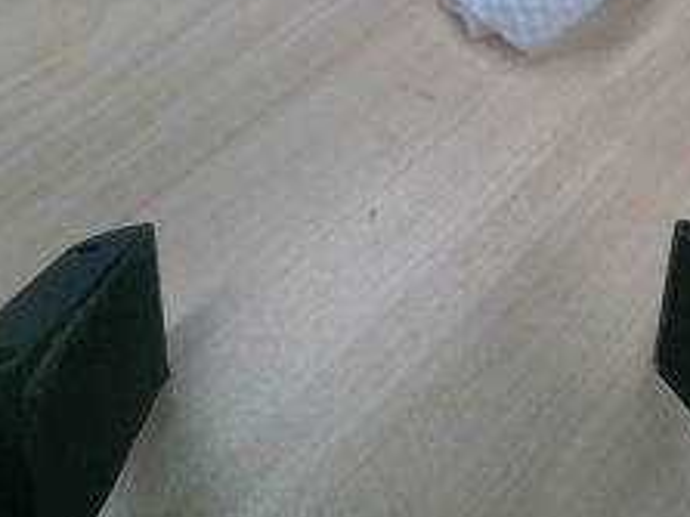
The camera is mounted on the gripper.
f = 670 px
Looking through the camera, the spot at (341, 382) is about 11.3 centimetres away.
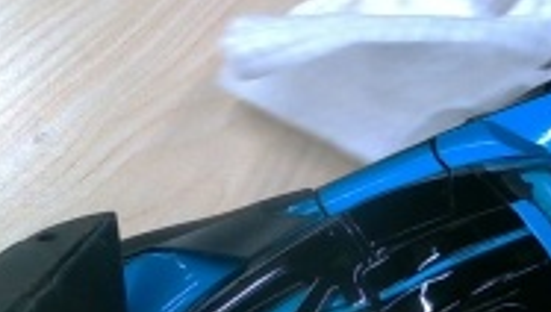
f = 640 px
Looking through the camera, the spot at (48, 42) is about 18.6 centimetres away.
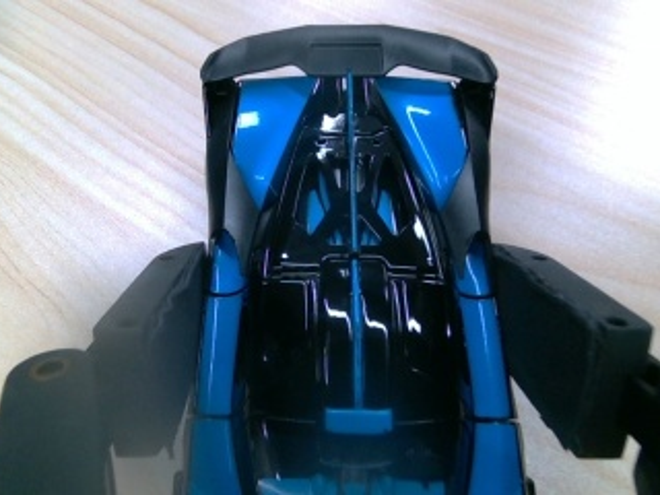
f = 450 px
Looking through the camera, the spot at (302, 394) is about 7.6 centimetres away.
